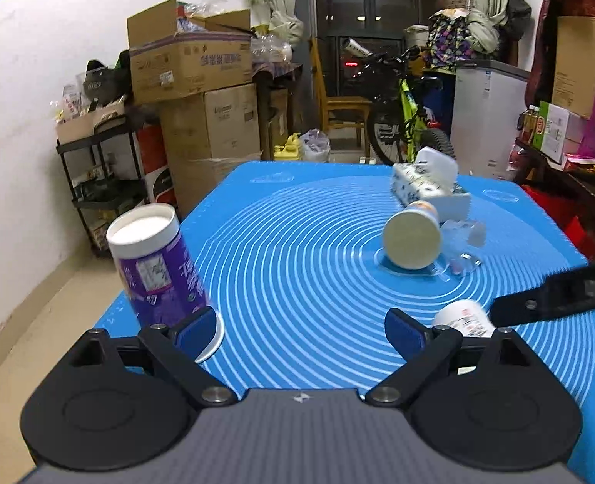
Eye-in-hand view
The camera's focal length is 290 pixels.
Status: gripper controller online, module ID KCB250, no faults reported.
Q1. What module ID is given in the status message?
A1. The module ID is KCB250.

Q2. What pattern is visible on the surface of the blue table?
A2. Concentric white curved lines

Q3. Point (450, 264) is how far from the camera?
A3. Approximately 31.3 centimetres

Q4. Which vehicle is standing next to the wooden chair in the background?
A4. A bicycle

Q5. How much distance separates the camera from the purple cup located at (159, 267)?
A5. Approximately 17.9 centimetres

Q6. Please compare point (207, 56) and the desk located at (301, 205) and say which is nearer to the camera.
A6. The desk located at (301, 205)

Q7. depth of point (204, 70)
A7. Approximately 82.9 centimetres

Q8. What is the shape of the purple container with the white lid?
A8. The container is cylindrical.

